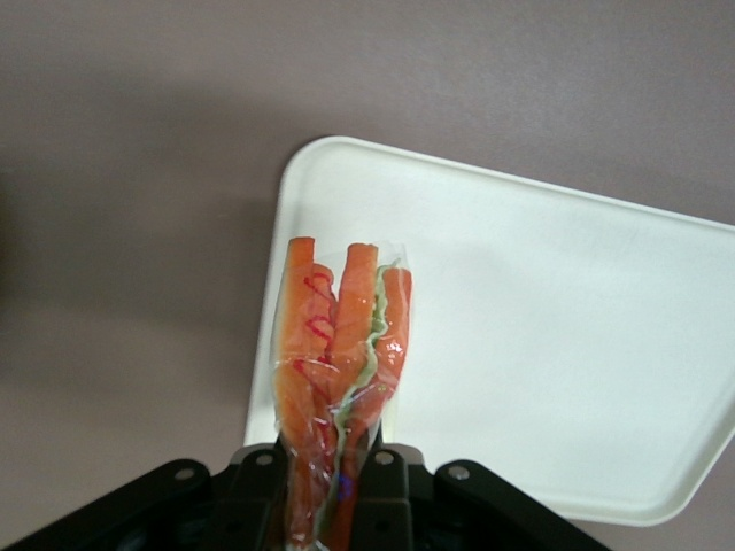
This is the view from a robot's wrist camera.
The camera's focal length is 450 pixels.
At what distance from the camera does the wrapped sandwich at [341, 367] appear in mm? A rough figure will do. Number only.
137
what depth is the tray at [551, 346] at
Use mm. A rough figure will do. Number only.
326
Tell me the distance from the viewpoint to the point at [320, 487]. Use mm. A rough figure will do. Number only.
115
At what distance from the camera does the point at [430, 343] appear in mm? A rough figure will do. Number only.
319
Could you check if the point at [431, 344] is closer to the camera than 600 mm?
yes
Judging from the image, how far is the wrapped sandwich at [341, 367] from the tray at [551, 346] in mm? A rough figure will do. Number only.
237
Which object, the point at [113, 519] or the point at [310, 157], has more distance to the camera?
point at [310, 157]
